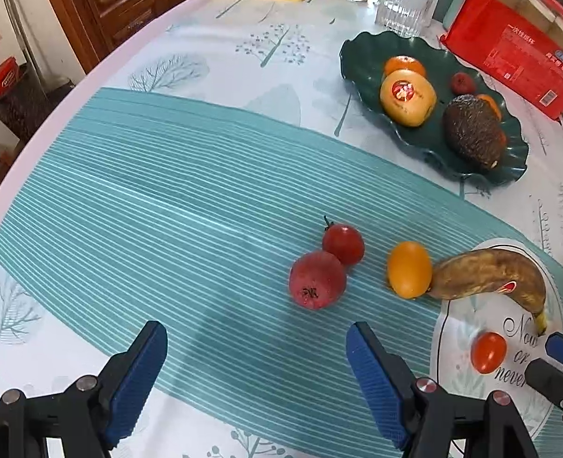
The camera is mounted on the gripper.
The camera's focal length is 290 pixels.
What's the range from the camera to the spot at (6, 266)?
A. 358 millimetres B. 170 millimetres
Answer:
B
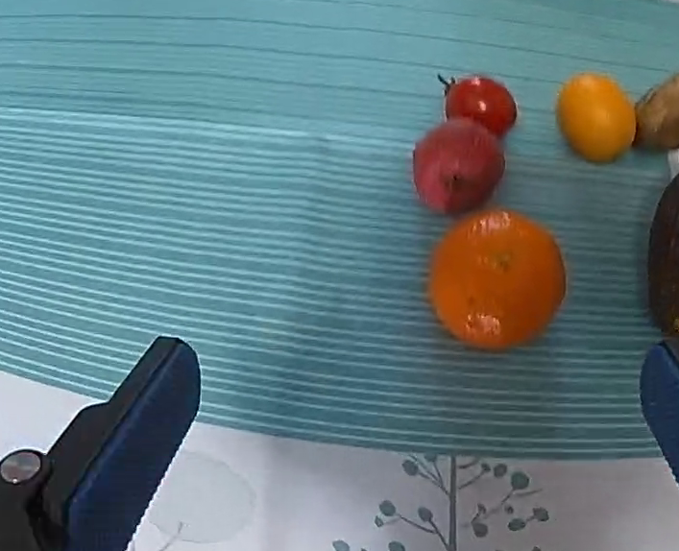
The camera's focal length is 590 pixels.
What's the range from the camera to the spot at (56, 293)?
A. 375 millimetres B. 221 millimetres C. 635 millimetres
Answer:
B
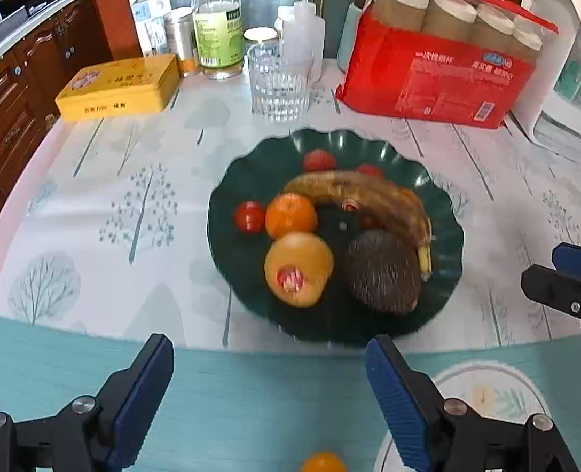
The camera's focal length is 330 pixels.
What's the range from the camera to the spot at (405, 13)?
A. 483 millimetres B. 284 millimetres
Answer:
B
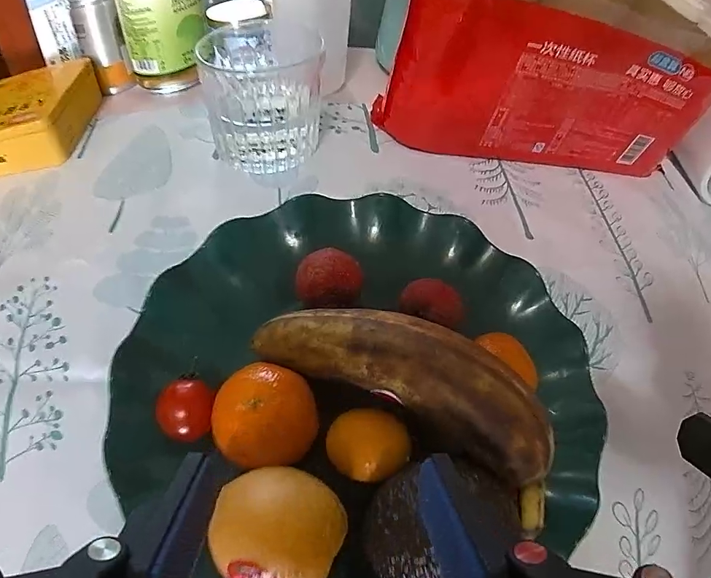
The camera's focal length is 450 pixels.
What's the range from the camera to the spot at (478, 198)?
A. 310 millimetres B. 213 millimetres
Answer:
A
